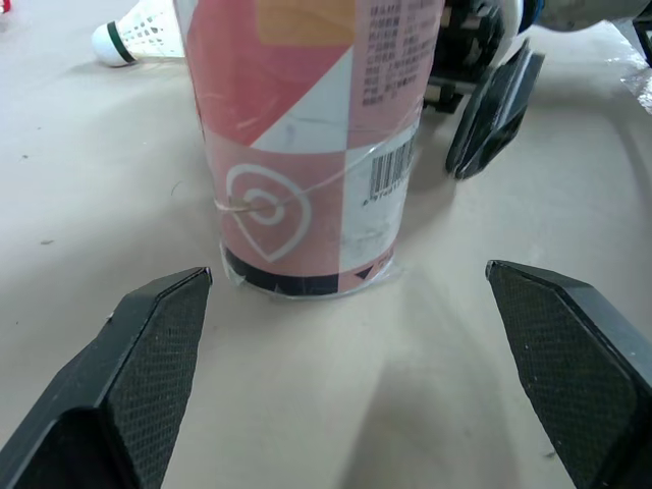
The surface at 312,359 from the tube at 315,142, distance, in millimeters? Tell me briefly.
The distance of the surface at 312,359 from the tube at 315,142 is about 59mm.
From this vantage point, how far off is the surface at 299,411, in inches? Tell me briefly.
The surface at 299,411 appears at a camera distance of 3.9in.
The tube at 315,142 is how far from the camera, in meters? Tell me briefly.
The tube at 315,142 lies at roughly 0.088m from the camera.
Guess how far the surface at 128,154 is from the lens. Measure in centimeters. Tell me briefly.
The z-distance from the camera to the surface at 128,154 is 19.1cm.
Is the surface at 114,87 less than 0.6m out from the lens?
yep
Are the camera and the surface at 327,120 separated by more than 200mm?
nope
